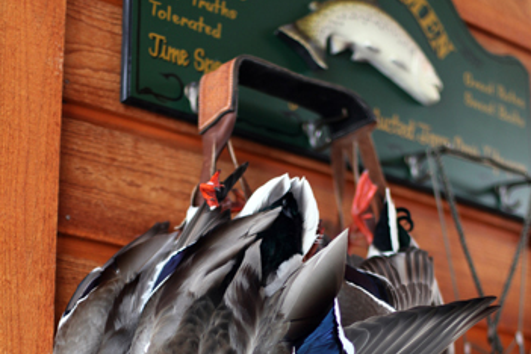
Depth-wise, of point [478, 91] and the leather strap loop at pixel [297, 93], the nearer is the leather strap loop at pixel [297, 93].
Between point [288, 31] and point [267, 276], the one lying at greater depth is point [288, 31].
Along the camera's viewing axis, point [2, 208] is 1.33 m out.
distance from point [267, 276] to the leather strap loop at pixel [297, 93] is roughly 0.31 m
